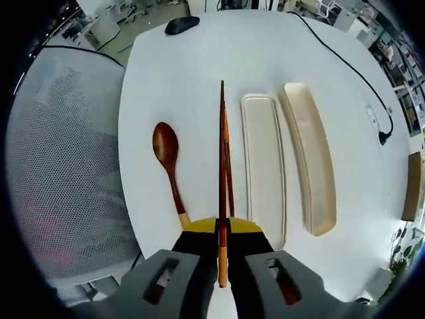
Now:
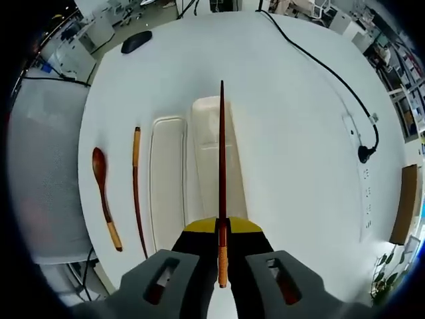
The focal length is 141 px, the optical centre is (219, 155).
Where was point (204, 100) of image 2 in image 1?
[293, 85]
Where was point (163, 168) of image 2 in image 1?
[261, 142]
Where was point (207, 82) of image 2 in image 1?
[281, 70]
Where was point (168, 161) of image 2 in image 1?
[266, 136]
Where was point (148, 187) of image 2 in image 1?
[245, 163]
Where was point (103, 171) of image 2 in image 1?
[174, 148]
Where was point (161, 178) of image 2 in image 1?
[260, 152]
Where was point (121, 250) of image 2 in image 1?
hidden
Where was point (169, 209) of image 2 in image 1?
[270, 183]
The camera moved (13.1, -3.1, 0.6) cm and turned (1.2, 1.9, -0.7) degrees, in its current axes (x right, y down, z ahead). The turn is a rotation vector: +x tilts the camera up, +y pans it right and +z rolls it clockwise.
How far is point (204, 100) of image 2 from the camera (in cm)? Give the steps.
Match in image 1: (293, 85)
Lens distortion: too large to triangulate
Estimated depth ≈ 17.8 cm
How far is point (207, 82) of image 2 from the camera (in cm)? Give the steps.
Match in image 1: (281, 70)
Lens distortion: too large to triangulate
Estimated depth ≈ 21.3 cm
